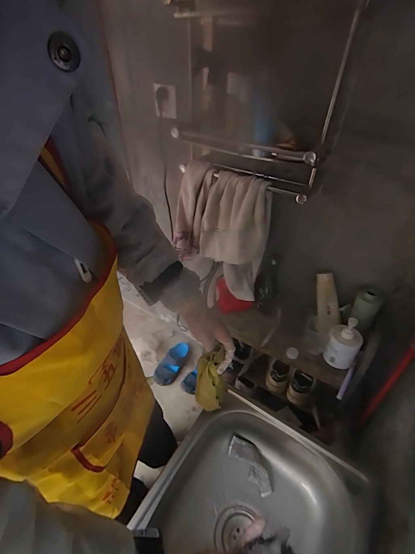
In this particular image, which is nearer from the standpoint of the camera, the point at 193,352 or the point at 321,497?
the point at 321,497

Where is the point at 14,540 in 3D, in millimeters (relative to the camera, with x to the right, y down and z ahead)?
(-160, 219, 217)

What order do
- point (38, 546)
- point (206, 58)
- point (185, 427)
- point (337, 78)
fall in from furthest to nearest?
1. point (185, 427)
2. point (206, 58)
3. point (337, 78)
4. point (38, 546)

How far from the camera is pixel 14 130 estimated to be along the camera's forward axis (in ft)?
0.431

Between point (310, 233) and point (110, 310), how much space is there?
0.687 m

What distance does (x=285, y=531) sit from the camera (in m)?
0.329

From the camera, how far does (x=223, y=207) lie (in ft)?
2.519

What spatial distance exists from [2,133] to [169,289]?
319mm

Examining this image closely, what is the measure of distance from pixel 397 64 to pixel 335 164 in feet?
0.706

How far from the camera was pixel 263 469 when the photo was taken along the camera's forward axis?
637mm

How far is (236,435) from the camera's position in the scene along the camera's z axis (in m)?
0.682

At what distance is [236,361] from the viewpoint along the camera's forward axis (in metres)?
0.927

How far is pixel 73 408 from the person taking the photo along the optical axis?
35.7cm

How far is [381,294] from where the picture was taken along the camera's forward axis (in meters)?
0.780

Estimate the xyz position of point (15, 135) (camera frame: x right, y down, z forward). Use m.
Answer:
(-0.097, -0.072, 0.133)

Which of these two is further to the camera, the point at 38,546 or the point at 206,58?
the point at 206,58

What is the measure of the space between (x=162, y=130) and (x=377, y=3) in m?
0.597

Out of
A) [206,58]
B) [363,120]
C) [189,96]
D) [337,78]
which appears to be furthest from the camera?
[189,96]

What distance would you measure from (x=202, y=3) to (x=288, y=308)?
2.768 ft

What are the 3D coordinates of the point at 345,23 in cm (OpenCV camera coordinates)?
(19.2, -35.2, 36.3)

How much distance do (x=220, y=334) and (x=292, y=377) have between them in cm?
54.8

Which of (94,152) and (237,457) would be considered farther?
(237,457)

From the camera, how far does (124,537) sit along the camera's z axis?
274 millimetres
